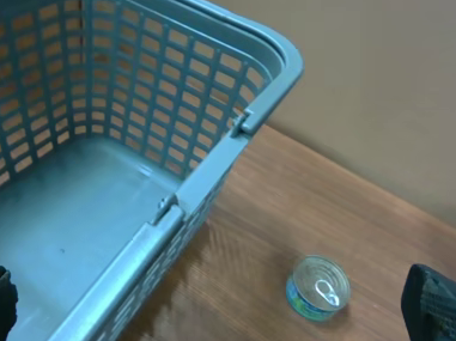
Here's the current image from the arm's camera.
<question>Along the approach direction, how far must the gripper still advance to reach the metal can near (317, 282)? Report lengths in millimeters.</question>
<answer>Roughly 295 mm ahead of the tips.</answer>
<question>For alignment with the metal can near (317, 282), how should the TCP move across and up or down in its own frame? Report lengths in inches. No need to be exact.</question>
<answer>Move 5 in to the right and 12 in down.</answer>
